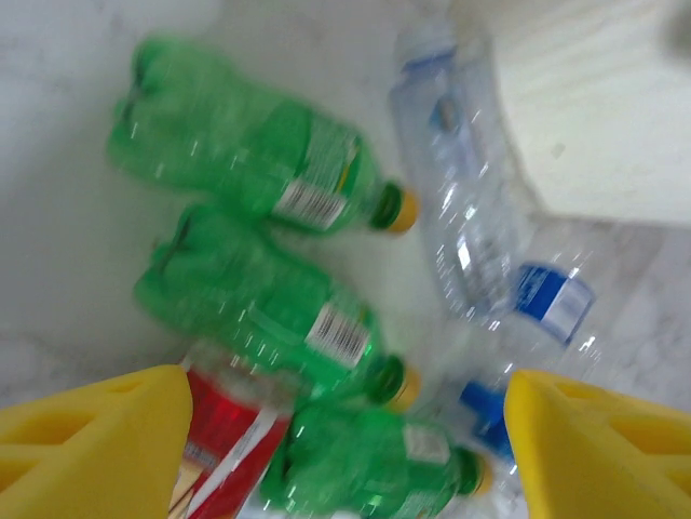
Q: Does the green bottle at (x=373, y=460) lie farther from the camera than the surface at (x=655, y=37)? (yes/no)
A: yes
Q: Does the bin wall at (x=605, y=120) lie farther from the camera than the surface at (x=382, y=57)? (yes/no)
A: no
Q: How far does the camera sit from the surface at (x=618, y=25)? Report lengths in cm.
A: 18 centimetres
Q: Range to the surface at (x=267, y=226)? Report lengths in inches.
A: 8 inches
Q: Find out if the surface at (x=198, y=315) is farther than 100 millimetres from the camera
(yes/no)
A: yes
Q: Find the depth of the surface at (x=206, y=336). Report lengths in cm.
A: 19 centimetres
